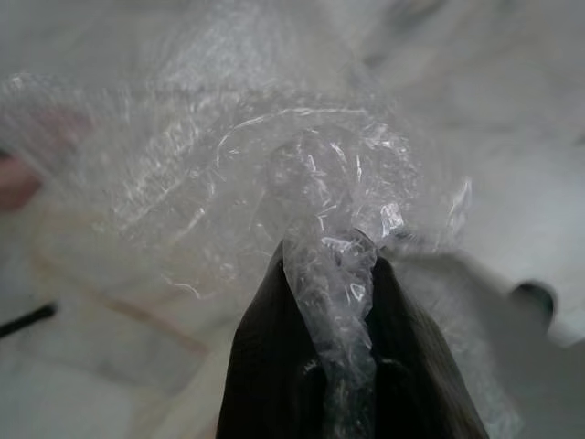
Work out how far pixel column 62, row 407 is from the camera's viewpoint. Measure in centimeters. Approximately 82.7 centimeters.
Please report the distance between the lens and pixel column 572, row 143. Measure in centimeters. Approximately 61.6 centimeters.
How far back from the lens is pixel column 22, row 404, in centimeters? Approximately 83.3 centimeters.
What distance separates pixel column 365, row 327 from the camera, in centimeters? Approximately 6.1 centimeters.
